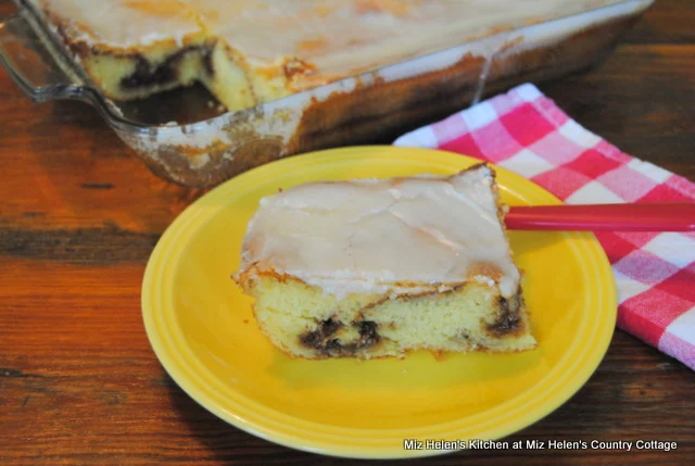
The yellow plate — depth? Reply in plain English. Depth: 14.7 inches.
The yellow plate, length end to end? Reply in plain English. Best guess, 7.2 inches.
